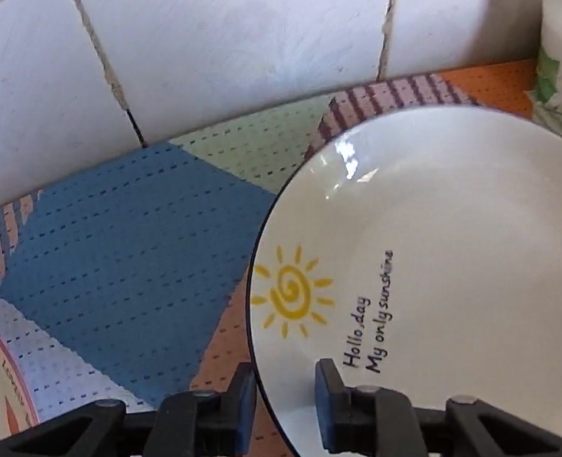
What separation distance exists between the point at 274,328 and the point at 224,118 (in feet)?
0.449

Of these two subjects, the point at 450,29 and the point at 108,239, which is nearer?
the point at 108,239

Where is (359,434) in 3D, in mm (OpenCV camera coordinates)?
(18, 47, 92)

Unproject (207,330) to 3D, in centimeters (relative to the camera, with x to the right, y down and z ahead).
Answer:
(-3.3, 4.5, 19.0)

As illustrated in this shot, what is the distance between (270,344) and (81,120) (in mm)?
152

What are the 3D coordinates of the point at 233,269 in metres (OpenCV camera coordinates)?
(-0.022, 0.019, 0.203)

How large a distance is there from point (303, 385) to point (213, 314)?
6.1cm

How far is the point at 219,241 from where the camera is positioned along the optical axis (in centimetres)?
21.0

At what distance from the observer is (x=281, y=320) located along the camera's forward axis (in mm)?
161

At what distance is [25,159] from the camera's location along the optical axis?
215mm

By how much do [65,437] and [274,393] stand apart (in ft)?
0.266

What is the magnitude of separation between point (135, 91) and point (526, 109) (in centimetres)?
23.3

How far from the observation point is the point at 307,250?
17.7 cm

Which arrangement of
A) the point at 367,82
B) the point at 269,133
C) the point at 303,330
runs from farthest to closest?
the point at 367,82 → the point at 269,133 → the point at 303,330

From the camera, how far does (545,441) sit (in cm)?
6.6

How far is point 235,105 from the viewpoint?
0.793ft

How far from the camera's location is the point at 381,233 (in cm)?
18.8

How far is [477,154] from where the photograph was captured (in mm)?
194

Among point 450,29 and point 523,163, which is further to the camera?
point 450,29

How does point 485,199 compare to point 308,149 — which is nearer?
point 485,199

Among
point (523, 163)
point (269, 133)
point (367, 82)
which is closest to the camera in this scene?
point (523, 163)

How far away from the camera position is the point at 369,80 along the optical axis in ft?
0.844

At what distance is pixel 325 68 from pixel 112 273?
0.159m
